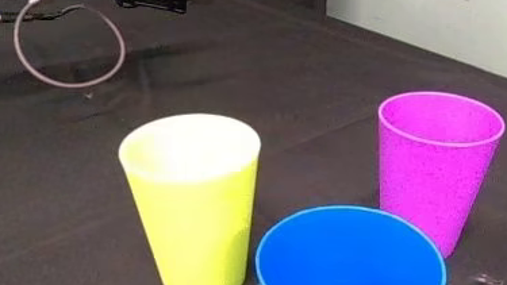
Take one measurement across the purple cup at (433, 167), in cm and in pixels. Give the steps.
Physical size ≈ 5.6 cm
Endpoints: (378, 144), (479, 186)
Size in pixels = sqrt((479 - 378)^2 + (186 - 144)^2) = 109 px
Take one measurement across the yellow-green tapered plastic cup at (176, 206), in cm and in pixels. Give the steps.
Physical size ≈ 5.2 cm
Endpoints: (135, 202), (250, 215)
Size in pixels = sqrt((250 - 135)^2 + (215 - 202)^2) = 116 px
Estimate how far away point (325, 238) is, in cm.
21.0
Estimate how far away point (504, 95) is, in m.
0.500
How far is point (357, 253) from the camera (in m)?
0.212
